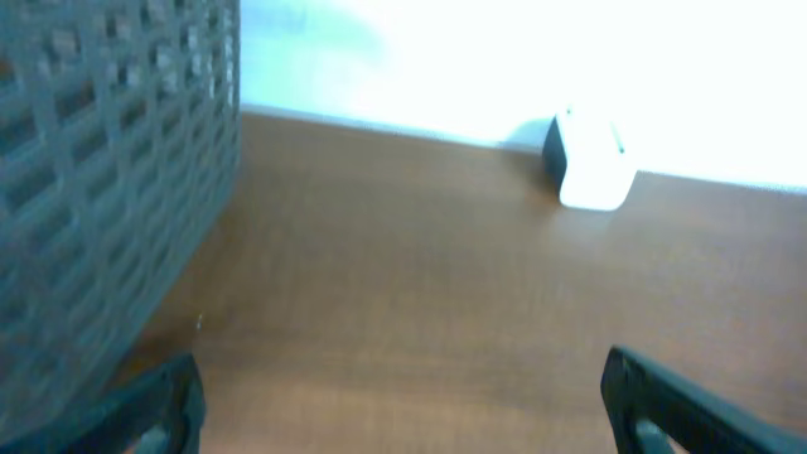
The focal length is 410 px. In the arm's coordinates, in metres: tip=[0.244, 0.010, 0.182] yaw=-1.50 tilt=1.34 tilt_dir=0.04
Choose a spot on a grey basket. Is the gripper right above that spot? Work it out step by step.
Grey basket: pixel (121, 130)
Where the gripper would land: below the picture
Offset right in the picture ≈ -0.146 m
Offset up in the picture ≈ 0.145 m
Picture right, in the arm's axes = (cos(yaw), sin(yaw)) = (cos(-1.50), sin(-1.50)) = (0.071, -0.997)
Picture up, in the arm's axes = (-sin(yaw), cos(yaw)) = (0.997, 0.071)
Move = offset right * picture right + offset up * picture up = -0.146 * (0.071, -0.997) + 0.145 * (0.997, 0.071) = (0.134, 0.156) m
Goal = tip + move = (0.244, 0.010) + (0.134, 0.156) = (0.378, 0.166) m
Distance to move = sqrt(0.134^2 + 0.156^2) = 0.206 m
Lined up (within 0.02 m)? 0.206 >= 0.02, so no
